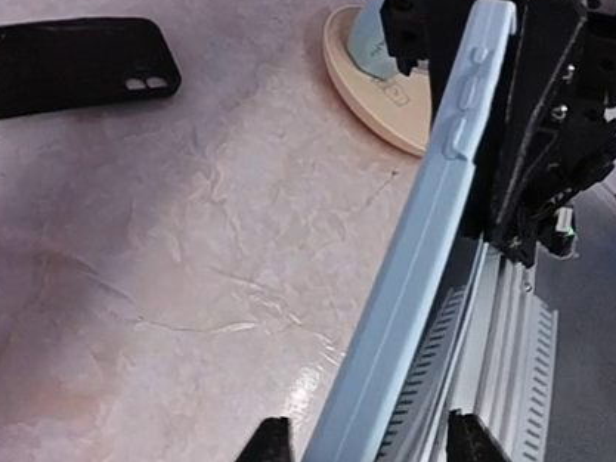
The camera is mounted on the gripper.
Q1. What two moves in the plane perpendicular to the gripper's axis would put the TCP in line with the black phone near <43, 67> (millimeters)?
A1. It's 215 mm to the left and 23 mm up in the gripper's frame.

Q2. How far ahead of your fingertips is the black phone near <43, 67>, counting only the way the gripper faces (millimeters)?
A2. Something like 244 mm.

